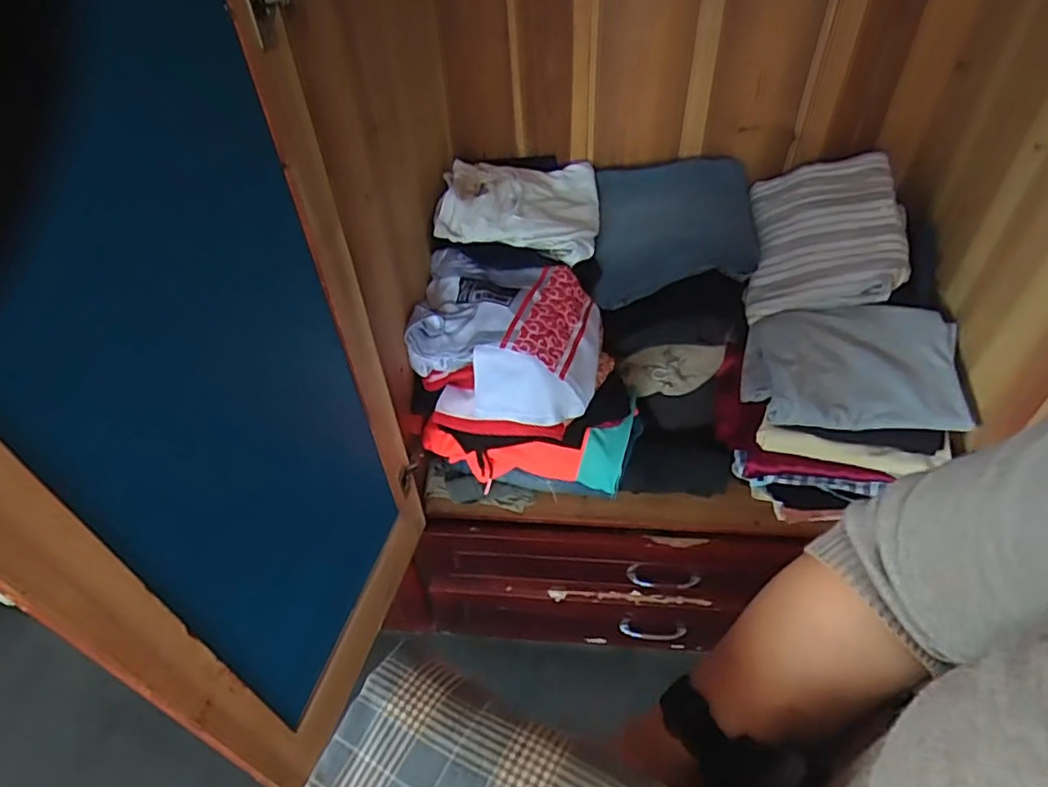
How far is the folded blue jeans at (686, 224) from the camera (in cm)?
100.6
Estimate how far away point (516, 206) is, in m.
0.964
